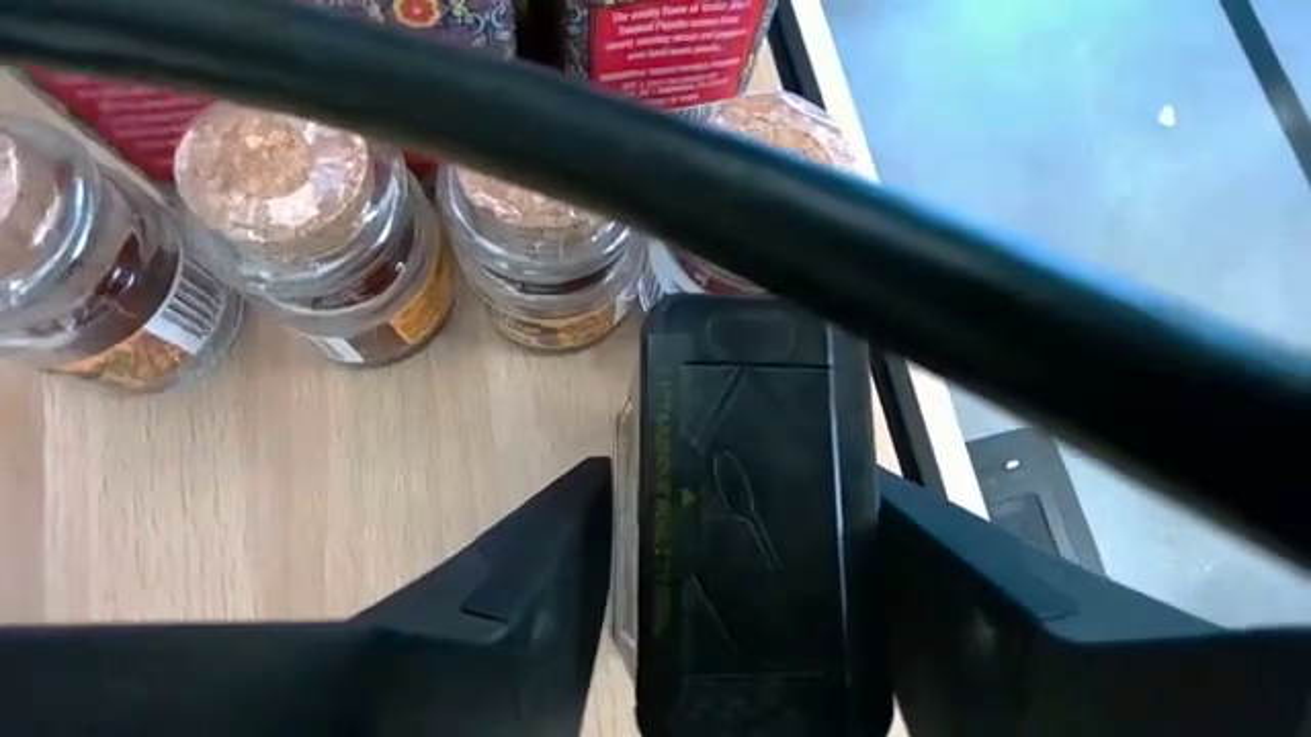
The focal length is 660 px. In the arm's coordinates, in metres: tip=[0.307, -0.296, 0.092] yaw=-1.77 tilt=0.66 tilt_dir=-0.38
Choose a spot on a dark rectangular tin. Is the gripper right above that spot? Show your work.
Dark rectangular tin: pixel (756, 412)
Going straight down, the gripper lands at: (731, 482)
Error right in the picture ≈ -0.004 m
Error up in the picture ≈ 0.004 m
Picture right, in the arm's axes = (cos(yaw), sin(yaw)) = (cos(-1.77), sin(-1.77)) = (-0.198, -0.980)
Picture up, in the arm's axes = (-sin(yaw), cos(yaw)) = (0.980, -0.198)
Move = error right × picture right + error up × picture up = -0.004 × (-0.198, -0.980) + 0.004 × (0.980, -0.198) = (0.005, 0.003) m
New position = tip + move = (0.307, -0.296) + (0.005, 0.003) = (0.312, -0.293) m
Distance to move = √(0.005² + 0.003²) = 0.006 m
Lined up (within 0.02 m)? 0.006 < 0.02, so yes
